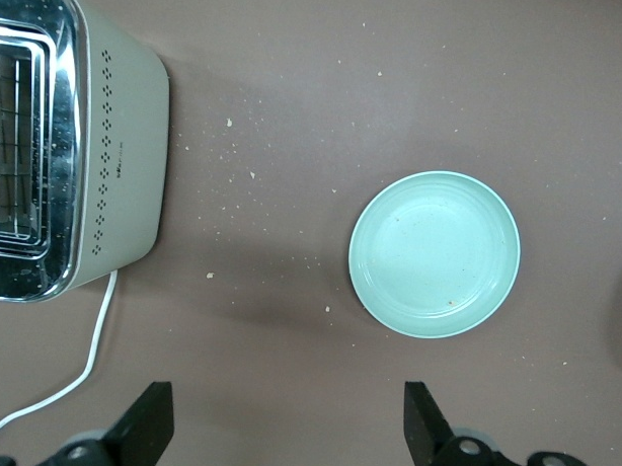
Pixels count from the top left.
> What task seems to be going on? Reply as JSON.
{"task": "moving toast from the toaster to the plate, or clearing up afterwards", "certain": false}
> Need to know if the spot at column 144, row 221 is further from the camera than the spot at column 114, row 296.
no
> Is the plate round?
Yes, it's round.
> What distance is the mint-green plate near column 436, row 252 from the camera at? (in mm) Leave out the unit.
472
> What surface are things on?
They're on a plain brownish-grey surface scattered with crumbs.
> What's the depth to the spot at column 126, row 108? (in mm) Leave out the unit.
347
